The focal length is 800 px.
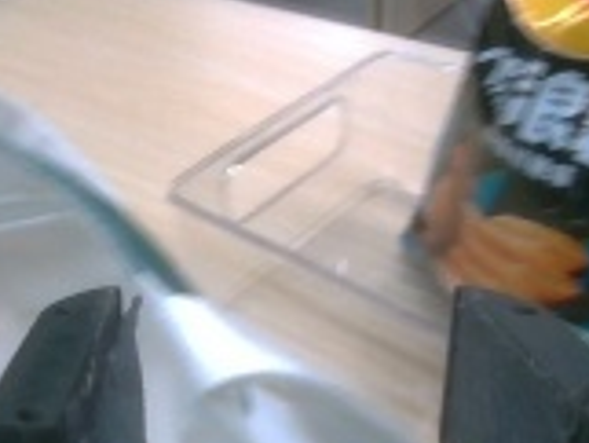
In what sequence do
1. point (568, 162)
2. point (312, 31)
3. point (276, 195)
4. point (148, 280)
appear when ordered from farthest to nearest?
1. point (312, 31)
2. point (276, 195)
3. point (568, 162)
4. point (148, 280)

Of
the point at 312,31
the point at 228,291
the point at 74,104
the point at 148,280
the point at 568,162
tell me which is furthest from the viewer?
the point at 312,31

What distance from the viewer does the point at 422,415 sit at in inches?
12.64

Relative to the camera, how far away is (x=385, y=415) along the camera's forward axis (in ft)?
1.053

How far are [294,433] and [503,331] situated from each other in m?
0.083

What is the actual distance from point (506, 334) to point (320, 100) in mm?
304

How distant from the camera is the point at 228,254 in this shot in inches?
16.03

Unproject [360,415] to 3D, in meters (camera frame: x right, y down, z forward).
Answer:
(0.013, 0.039, 0.158)

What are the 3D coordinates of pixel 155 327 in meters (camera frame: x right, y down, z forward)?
(-0.028, 0.021, 0.155)

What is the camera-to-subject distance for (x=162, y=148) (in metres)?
0.491

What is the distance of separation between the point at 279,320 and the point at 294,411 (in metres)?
0.214

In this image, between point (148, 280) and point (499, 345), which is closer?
point (499, 345)

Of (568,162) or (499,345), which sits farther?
(568,162)

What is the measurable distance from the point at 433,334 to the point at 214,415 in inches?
8.98

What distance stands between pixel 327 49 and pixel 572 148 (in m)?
0.356

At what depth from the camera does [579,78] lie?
0.821 feet

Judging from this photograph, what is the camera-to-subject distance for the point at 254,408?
0.144m

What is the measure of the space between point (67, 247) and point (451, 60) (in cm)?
38.2

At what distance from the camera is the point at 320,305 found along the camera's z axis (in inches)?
14.74

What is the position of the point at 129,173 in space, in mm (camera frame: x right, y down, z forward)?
(-99, -28, 470)

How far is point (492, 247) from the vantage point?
0.288 m

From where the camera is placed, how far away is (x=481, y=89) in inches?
11.19

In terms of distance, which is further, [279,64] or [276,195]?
[279,64]
